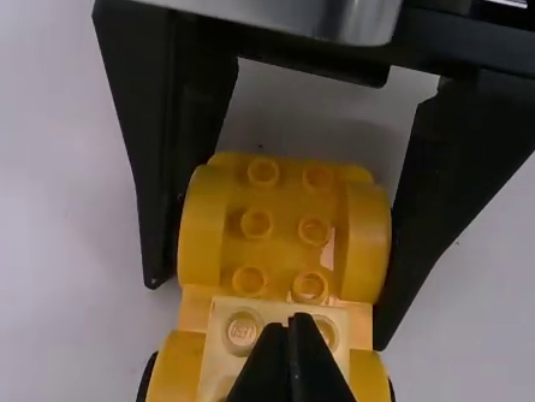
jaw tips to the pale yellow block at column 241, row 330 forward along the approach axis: 7 mm
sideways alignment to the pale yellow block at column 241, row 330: 11 mm to the left
